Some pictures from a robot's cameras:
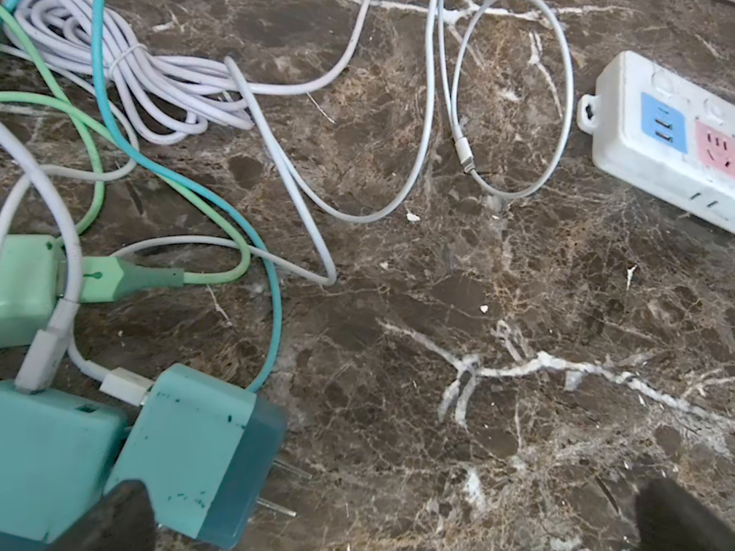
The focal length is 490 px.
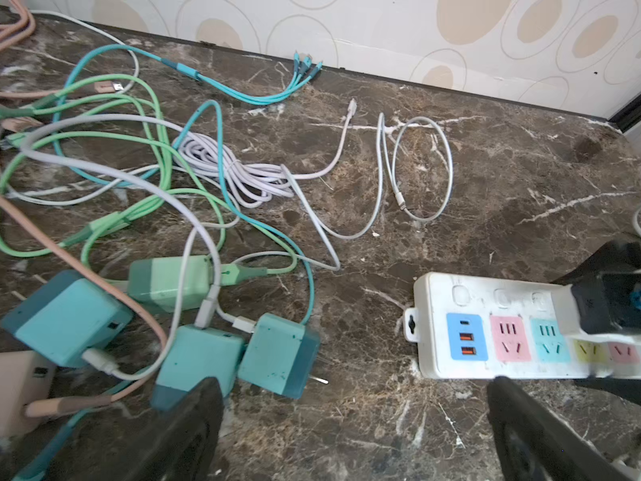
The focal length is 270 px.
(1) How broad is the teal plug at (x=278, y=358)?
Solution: Around 4.5 centimeters.
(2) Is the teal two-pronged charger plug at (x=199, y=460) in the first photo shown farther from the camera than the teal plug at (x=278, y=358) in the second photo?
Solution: No.
